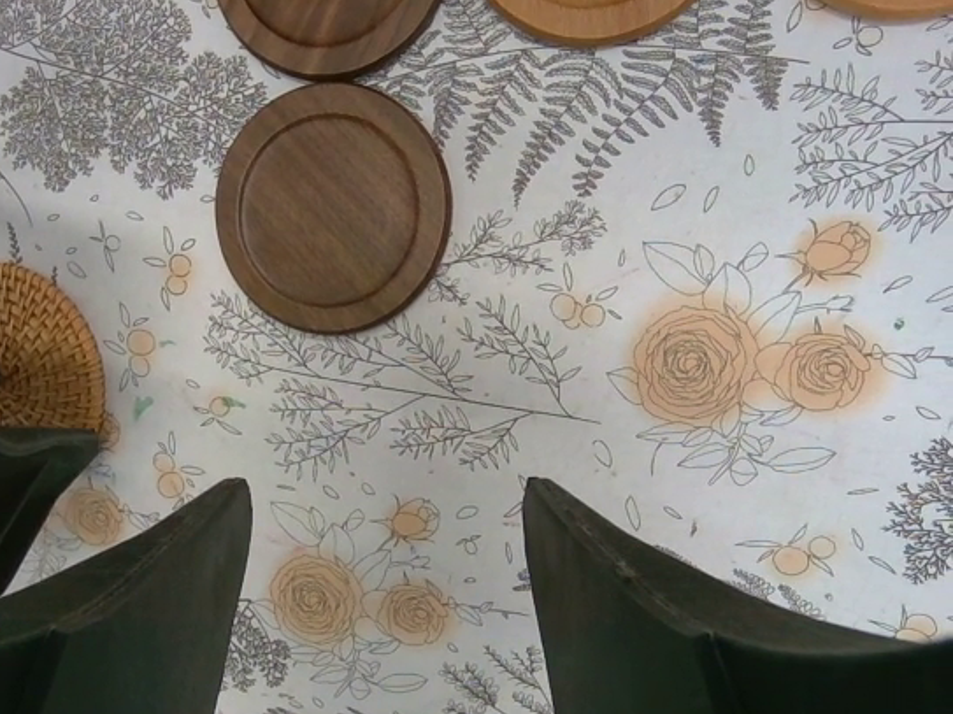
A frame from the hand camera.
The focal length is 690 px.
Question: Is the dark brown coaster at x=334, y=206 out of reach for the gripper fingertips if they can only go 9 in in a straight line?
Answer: No

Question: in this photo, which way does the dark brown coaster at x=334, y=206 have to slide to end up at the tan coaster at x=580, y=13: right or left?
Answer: right

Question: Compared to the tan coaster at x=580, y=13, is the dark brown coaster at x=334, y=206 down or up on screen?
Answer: down

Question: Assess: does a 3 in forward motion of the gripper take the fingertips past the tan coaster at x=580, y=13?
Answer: No

